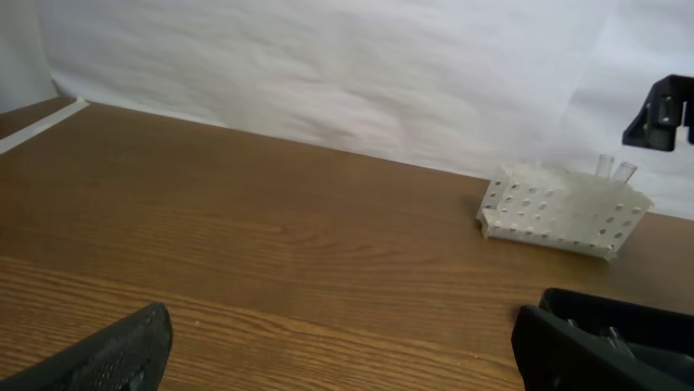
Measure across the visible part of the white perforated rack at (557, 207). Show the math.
True size ≈ 10.4 cm
Edges: (557, 247), (571, 171)
Apparent size = √((571 − 557)² + (247 − 171)²) = 77 px
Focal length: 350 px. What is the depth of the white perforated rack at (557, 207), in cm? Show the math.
Distance = focal length × true size / apparent size = 350 × 10.4 / 77 = 47.3 cm
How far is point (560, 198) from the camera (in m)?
0.444
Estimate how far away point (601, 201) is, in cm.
43.9
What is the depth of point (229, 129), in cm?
64.3
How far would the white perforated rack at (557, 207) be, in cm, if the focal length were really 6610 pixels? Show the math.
Distance = focal length × true size / apparent size = 6610 × 10.4 / 77 = 892.8 cm
